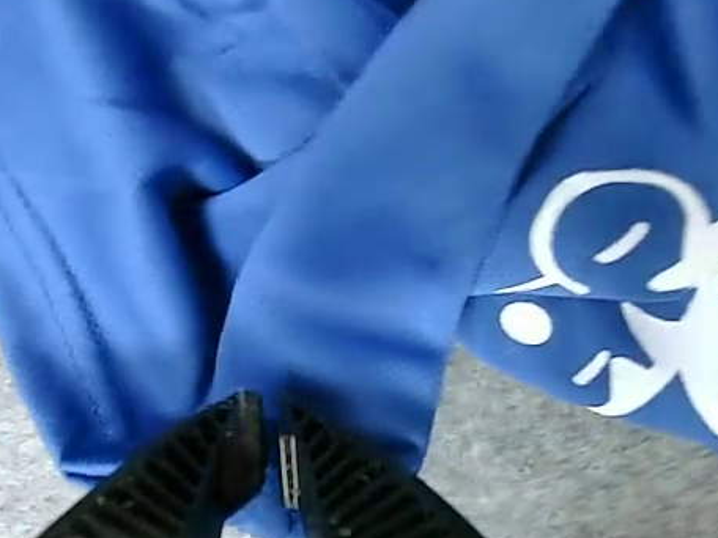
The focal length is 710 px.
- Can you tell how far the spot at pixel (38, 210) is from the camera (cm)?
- ~14.9 cm.
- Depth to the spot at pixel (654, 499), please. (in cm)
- ~22.5 cm.
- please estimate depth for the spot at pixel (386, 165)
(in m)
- ~0.137 m.
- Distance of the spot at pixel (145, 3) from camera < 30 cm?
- Yes.
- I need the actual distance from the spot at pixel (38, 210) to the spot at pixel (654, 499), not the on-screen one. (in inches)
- ~7.6 in.
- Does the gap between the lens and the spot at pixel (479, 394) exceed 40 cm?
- No.
